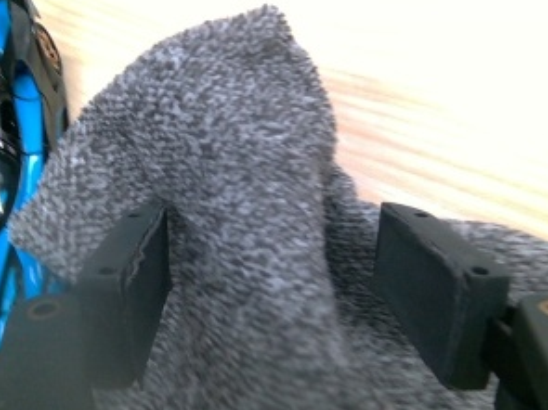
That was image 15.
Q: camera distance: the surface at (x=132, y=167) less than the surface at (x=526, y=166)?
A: yes
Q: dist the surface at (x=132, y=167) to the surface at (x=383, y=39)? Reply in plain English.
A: Measured point to point, the surface at (x=132, y=167) and the surface at (x=383, y=39) are 5.0 in apart.
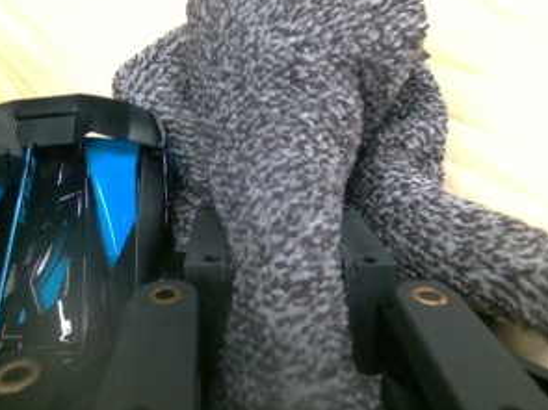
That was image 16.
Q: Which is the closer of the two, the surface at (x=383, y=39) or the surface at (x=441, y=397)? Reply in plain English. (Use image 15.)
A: Of the surface at (x=383, y=39) and the surface at (x=441, y=397), the lower depth value goes to the surface at (x=441, y=397).
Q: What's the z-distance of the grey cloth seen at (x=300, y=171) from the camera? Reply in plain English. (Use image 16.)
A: Along the camera's viewing axis, the grey cloth seen at (x=300, y=171) is 2.7 in out.
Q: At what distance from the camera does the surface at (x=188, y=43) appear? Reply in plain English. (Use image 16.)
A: The z-distance from the camera to the surface at (x=188, y=43) is 3.4 in.
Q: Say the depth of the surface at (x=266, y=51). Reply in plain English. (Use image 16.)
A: Along the camera's viewing axis, the surface at (x=266, y=51) is 2.8 in out.
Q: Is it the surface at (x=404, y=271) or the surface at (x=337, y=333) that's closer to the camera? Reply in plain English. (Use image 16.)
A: Of the surface at (x=404, y=271) and the surface at (x=337, y=333), the camera is closer to the surface at (x=337, y=333).
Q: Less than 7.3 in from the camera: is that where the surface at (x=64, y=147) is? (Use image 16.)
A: yes
